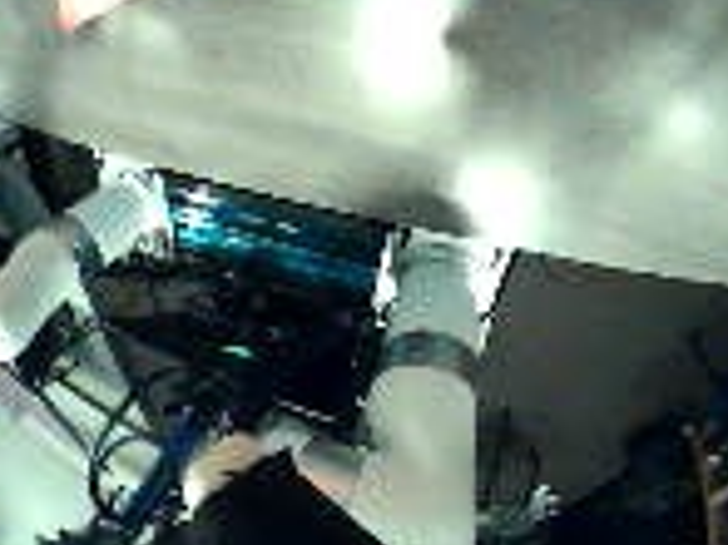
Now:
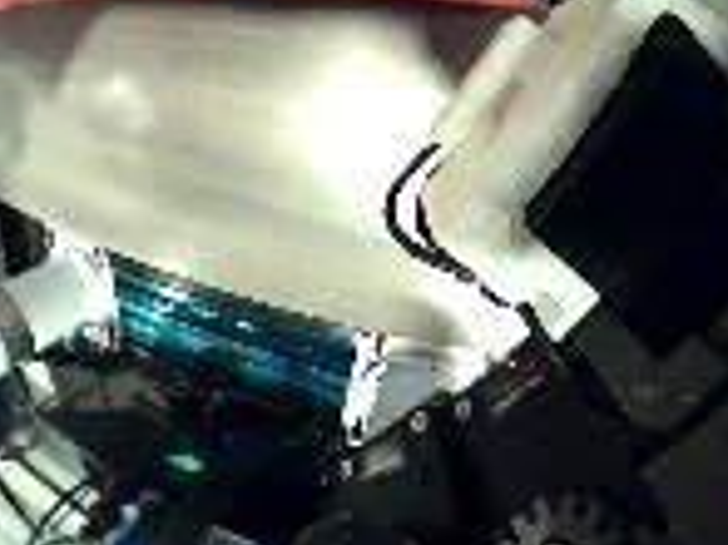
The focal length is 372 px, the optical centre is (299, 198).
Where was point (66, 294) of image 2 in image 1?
[124, 214]
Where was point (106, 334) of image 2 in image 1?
[160, 246]
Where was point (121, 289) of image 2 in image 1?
[175, 205]
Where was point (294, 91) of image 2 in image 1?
[333, 27]
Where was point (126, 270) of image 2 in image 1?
[180, 185]
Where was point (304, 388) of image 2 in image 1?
[340, 279]
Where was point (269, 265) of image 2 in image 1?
[314, 171]
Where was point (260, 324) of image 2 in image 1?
[299, 224]
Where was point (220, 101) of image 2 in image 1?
[268, 36]
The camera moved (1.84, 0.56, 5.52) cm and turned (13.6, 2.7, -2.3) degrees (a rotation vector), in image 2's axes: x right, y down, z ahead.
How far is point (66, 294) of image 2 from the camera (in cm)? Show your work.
Same point in image 1: (124, 214)
Lens distortion: too large to triangulate
Depth ≈ 41.5 cm
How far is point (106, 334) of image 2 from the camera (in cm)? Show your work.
Same point in image 1: (160, 246)
Lens distortion: too large to triangulate
Depth ≈ 49.0 cm
